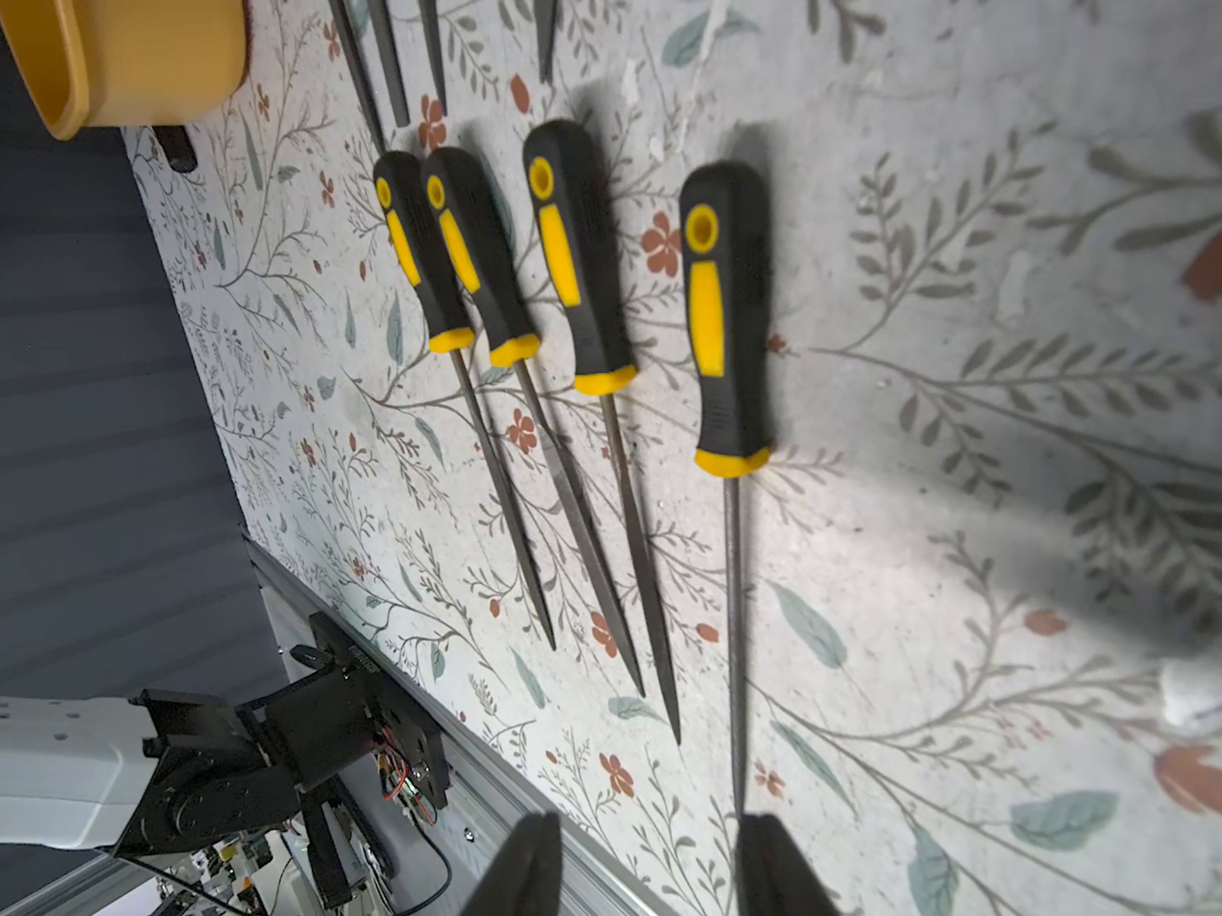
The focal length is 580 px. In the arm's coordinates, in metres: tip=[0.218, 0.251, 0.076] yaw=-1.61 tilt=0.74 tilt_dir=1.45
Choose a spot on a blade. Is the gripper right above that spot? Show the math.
Blade: at (496, 468)
Where the gripper would land: (851, 645)
Gap right in the picture ≈ -0.140 m
Gap up in the picture ≈ 0.011 m
Picture right, in the arm's axes = (cos(yaw), sin(yaw)) = (cos(-1.61), sin(-1.61)) = (-0.039, -0.999)
Picture up, in the arm's axes = (-sin(yaw), cos(yaw)) = (0.999, -0.039)
Move = gap right × picture right + gap up × picture up = -0.140 × (-0.039, -0.999) + 0.011 × (0.999, -0.039) = (0.016, 0.139) m
New position = tip + move = (0.218, 0.251) + (0.016, 0.139) = (0.234, 0.390) m
Distance to move = √(0.016² + 0.139²) = 0.140 m
Lined up (within 0.02 m)? 0.140 ≥ 0.02, so no
